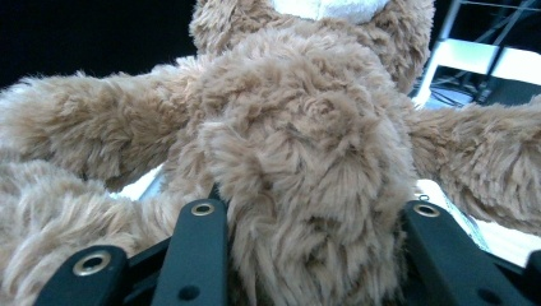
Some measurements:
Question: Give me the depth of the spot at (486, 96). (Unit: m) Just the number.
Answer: 1.723

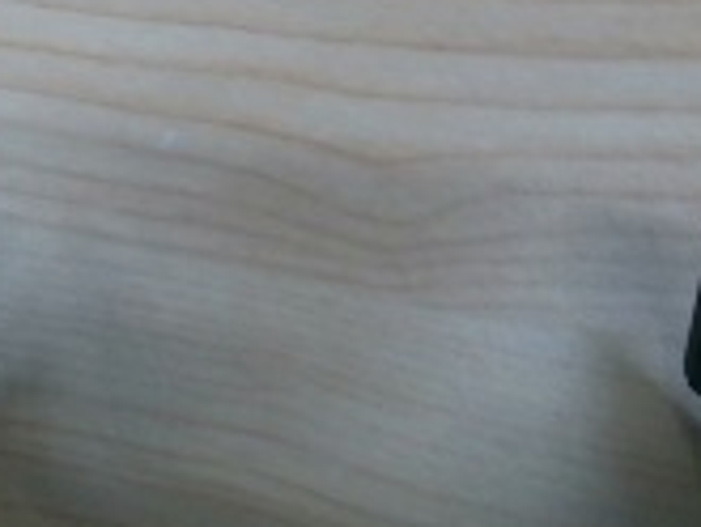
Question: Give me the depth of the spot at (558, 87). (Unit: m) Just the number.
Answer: 0.129

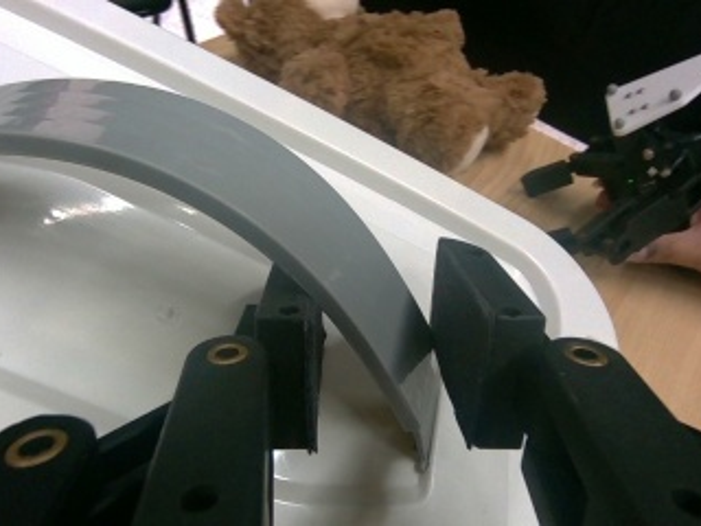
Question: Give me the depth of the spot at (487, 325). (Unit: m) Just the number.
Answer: 0.080

